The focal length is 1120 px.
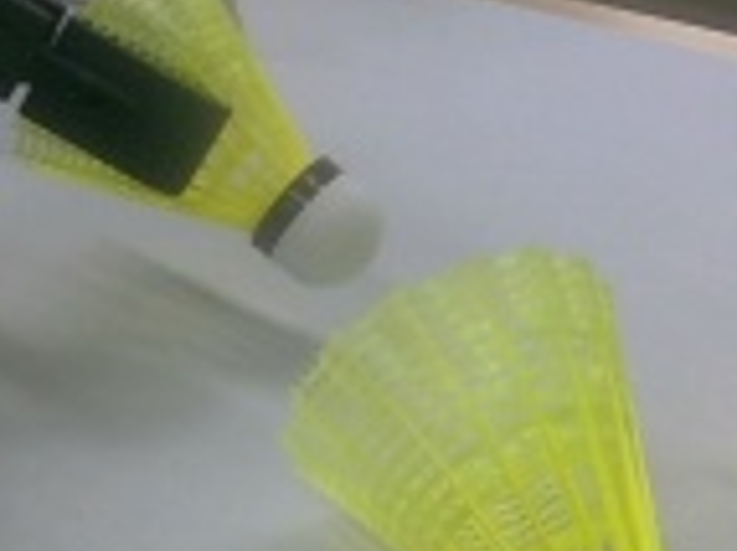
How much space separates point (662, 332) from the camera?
0.939ft

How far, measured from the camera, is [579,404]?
0.594ft

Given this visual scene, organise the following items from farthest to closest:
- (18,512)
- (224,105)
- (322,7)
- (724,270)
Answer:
(322,7) → (724,270) → (224,105) → (18,512)

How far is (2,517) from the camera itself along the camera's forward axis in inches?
8.49

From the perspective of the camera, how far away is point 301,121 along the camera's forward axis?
0.40 m

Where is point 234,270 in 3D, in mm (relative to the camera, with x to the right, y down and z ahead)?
(-37, -2, 306)

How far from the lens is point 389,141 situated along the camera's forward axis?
38.9 centimetres

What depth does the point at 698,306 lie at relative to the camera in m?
0.30

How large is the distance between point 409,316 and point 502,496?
3.2cm

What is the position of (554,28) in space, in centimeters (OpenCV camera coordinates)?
(8.1, -11.1, 50.8)

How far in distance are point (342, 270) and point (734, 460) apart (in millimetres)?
92

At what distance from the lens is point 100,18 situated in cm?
23.9

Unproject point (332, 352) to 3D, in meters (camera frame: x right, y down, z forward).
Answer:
(-0.006, 0.013, 0.186)

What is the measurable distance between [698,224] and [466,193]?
0.07 metres

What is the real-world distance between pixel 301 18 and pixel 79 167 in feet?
0.95

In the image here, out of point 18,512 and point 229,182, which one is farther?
point 229,182

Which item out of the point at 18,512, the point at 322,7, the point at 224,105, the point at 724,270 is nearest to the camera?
the point at 18,512

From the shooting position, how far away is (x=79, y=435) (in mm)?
239

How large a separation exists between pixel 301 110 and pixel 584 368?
0.818 feet

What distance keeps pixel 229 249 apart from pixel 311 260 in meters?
0.07

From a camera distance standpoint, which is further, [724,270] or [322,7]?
[322,7]

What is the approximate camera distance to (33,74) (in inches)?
8.69
